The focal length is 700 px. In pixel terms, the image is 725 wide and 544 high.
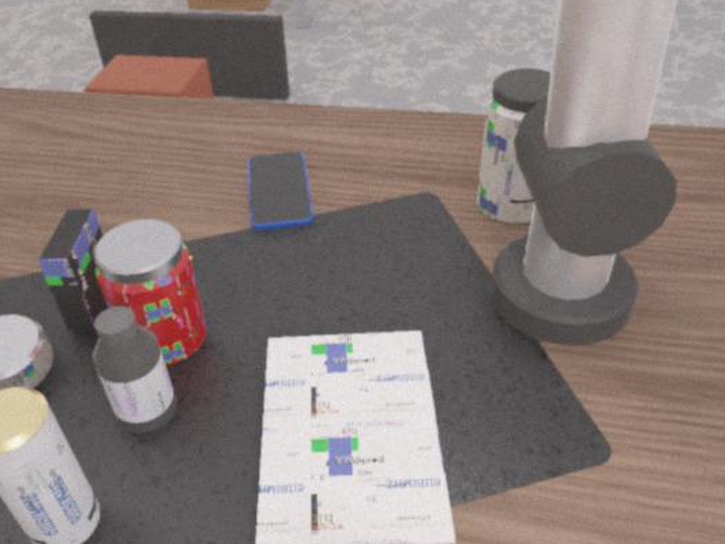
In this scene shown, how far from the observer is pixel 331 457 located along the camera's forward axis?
0.523 meters

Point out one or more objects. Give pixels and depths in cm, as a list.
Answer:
- jar [153, 284]: 57.2 cm
- book [350, 457]: 52.3 cm
- phone [278, 191]: 83.1 cm
- can [0, 356]: 60.2 cm

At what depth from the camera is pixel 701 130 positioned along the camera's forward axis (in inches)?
36.46

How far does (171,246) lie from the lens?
583 mm

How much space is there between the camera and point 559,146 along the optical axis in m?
0.559

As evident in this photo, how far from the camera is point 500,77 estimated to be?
0.725 m

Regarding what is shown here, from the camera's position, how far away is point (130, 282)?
56.5 centimetres

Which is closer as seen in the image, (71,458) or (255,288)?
(71,458)

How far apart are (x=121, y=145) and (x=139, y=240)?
0.403 metres

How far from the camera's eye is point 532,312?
636 mm

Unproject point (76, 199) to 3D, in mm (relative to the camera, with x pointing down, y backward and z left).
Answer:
(-89, -844, 353)

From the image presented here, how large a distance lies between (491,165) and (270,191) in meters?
0.259

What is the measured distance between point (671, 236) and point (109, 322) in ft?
1.900

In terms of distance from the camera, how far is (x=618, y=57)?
49.3 centimetres

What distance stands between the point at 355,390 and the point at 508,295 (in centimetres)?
17.9

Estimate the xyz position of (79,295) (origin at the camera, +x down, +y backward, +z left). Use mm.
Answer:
(22, -641, 266)
